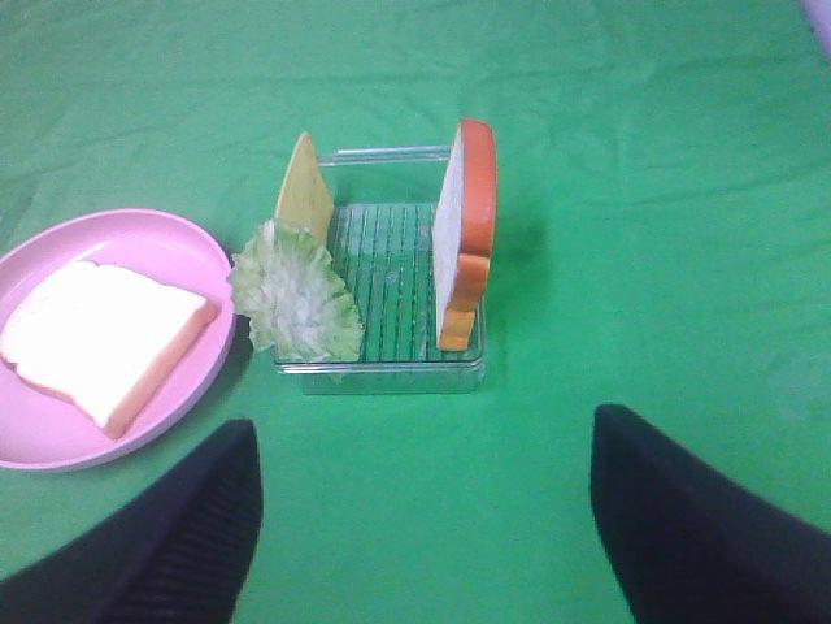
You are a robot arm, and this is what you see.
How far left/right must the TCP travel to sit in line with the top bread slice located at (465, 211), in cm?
Right by 3.3 centimetres
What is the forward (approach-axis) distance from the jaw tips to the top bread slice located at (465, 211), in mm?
Around 247 millimetres
